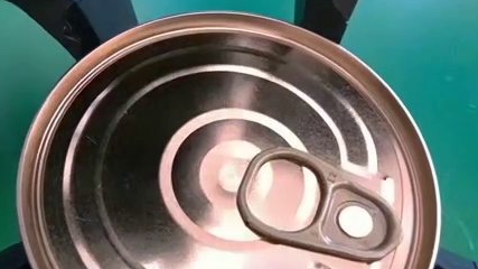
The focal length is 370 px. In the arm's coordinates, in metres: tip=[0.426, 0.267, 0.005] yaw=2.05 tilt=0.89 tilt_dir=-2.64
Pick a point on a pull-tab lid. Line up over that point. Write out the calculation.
Pull-tab lid: at (228, 187)
Spot straight below the gripper: (223, 238)
Gap right in the image ≈ 0.000 m
Gap up in the image ≈ 0.002 m
Image right, in the arm's axes = (cos(yaw), sin(yaw)) = (cos(2.05), sin(2.05)) = (-0.461, 0.887)
Image up, in the arm's axes = (-sin(yaw), cos(yaw)) = (-0.887, -0.461)
Move = gap right × image right + gap up × image up = 0.000 × (-0.461, 0.887) + 0.002 × (-0.887, -0.461) = (-0.002, -0.001) m
New position = tip + move = (0.426, 0.267) + (-0.002, -0.001) = (0.424, 0.266) m
Length of the move = √((-0.002)² + (-0.001)²) = 0.002 m
Lined up already (within 0.02 m)? 0.002 < 0.02, so yes
